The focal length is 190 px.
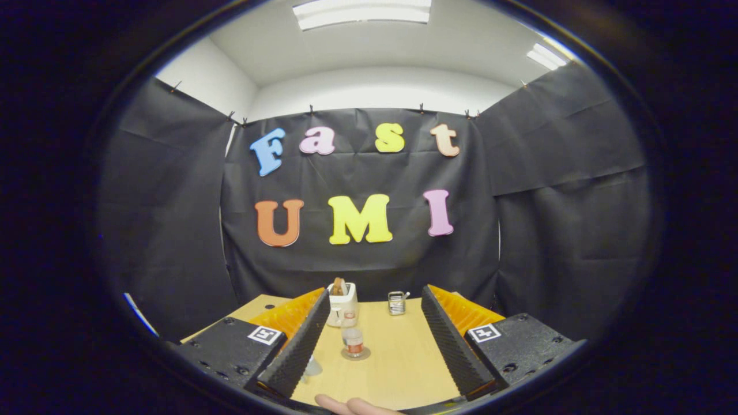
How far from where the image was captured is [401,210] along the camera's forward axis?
105.3 cm

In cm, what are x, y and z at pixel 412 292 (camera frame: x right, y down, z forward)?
(21.9, 51.7, 98.7)

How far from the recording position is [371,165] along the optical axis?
1083 millimetres

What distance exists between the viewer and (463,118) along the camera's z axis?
1.184 metres

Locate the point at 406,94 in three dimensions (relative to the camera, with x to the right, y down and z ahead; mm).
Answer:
(262, -1126, 1247)

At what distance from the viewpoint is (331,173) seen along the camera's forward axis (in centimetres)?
106.7

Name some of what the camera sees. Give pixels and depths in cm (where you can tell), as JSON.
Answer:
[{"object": "white toaster", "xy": [343, 304], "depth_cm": 61.7}, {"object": "wooden table", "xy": [397, 369]}, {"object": "clear cup", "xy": [312, 366]}, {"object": "small clear bottle", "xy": [353, 340]}]

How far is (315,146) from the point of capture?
3.585ft

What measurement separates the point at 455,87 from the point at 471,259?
174.5 cm

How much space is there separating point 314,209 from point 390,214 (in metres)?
0.427

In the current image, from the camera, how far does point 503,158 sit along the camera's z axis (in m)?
0.973

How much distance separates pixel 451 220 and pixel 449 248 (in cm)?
18.9

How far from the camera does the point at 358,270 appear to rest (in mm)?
987

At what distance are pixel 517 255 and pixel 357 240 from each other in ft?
3.219

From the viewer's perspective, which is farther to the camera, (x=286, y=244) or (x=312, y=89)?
(x=312, y=89)

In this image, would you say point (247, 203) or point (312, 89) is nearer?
point (247, 203)

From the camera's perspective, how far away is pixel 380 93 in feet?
4.076

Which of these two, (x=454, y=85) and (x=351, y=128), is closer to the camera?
(x=351, y=128)
